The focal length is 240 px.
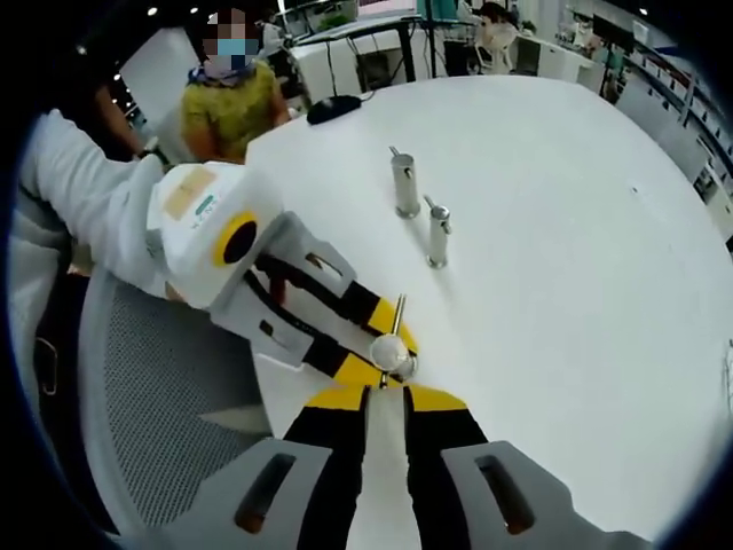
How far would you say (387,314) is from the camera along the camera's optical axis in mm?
154

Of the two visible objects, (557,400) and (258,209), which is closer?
(258,209)

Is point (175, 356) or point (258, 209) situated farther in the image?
point (175, 356)

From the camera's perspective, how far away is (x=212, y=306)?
4.49 inches

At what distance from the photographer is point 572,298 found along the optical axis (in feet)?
0.55

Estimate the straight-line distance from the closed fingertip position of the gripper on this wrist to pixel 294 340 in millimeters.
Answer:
59

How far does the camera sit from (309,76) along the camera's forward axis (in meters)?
1.28

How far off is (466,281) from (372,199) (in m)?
0.13

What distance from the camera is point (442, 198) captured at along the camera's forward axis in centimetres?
23.9

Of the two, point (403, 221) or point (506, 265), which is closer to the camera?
point (506, 265)

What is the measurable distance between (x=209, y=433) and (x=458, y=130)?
0.48 metres

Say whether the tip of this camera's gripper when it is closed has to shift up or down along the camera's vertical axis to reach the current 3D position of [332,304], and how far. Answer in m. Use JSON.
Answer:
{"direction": "up", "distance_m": 0.046}

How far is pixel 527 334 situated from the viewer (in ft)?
0.54

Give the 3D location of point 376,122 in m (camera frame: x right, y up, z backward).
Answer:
(-0.002, 0.259, -0.341)

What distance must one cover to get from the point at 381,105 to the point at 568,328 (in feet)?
1.48

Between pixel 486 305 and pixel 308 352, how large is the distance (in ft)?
0.46

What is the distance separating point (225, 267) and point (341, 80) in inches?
76.58

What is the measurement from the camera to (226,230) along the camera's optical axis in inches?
3.10

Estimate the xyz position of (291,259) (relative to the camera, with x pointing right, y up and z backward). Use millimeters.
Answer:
(-52, 12, -141)

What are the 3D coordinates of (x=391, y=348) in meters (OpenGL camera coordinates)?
(0.007, -0.035, -0.118)

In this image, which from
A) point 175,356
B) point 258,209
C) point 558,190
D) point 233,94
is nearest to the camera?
point 258,209

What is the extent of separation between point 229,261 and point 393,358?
3.51 inches

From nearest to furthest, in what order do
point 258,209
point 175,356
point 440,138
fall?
point 258,209, point 175,356, point 440,138

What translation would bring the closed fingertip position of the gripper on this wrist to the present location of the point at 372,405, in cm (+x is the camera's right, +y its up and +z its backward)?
(-0.8, -3.2, -3.8)

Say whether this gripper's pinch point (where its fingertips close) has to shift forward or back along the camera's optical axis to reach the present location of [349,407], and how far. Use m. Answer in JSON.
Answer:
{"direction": "back", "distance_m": 0.042}

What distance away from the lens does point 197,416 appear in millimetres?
151

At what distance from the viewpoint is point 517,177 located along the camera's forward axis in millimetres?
240
